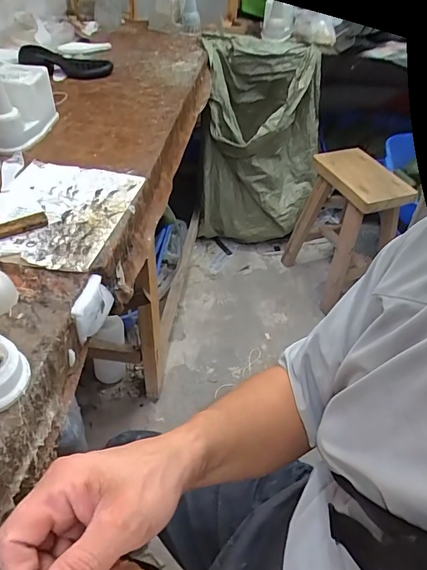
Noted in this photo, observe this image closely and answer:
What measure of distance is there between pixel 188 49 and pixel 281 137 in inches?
16.22

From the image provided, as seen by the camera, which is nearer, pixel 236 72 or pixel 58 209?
pixel 58 209

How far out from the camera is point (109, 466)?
0.813 feet

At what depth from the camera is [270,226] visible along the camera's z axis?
5.468 ft

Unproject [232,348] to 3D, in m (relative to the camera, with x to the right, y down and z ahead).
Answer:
(0.060, 0.205, 1.406)

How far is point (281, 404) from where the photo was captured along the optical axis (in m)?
0.409

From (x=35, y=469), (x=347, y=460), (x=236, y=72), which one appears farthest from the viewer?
(x=236, y=72)

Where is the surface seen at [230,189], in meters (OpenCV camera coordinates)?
(0.063, -0.347, 1.582)

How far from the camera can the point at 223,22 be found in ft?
4.902

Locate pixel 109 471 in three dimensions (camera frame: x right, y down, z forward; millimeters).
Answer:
(-59, 105, 245)

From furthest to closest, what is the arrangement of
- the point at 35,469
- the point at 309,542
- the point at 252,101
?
the point at 252,101 → the point at 35,469 → the point at 309,542

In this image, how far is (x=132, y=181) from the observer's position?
823 mm

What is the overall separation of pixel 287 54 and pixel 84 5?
69.0cm

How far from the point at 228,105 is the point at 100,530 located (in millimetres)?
1391

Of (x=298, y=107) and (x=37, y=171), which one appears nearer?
(x=37, y=171)

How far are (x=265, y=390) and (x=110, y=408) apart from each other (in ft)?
2.918

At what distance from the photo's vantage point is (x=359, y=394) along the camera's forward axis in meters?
0.307

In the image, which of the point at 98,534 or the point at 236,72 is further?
the point at 236,72

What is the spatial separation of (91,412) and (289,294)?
2.574ft

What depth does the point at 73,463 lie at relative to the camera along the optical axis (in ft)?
0.809

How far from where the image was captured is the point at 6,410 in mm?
489

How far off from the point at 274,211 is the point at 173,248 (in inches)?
15.92

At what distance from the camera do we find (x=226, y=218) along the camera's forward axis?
1.677 meters
